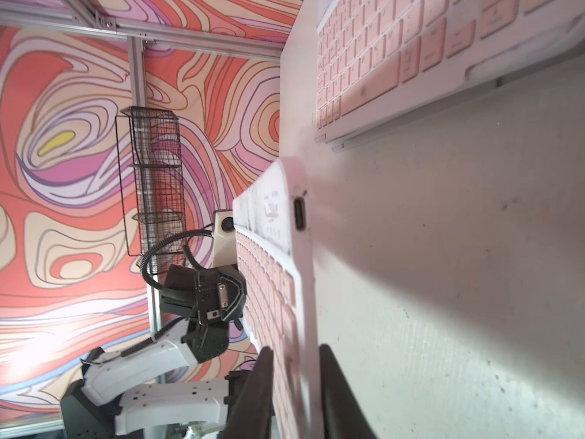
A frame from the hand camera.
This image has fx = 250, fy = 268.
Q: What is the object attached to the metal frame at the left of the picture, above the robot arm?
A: A wire basket
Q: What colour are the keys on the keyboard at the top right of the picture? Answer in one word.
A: Pink
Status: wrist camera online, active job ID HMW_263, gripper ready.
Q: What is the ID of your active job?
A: HMW_263
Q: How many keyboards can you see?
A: You can see two keyboards.
Q: How much farther away does the spot at (x=134, y=401) sit than the spot at (x=335, y=20)? (Unit: m)
A: 0.198 m
Q: Tell me which of the spot at (x=16, y=393) and the spot at (x=400, y=301) sits nearer to the lens.
A: The spot at (x=400, y=301)
Q: If I'm looking through this camera, how far away is the spot at (x=324, y=51)? (Unit: m)
A: 0.273 m
Q: closest to cam between the spot at (x=211, y=42) and the point at pixel (x=391, y=57)?
A: The point at pixel (x=391, y=57)
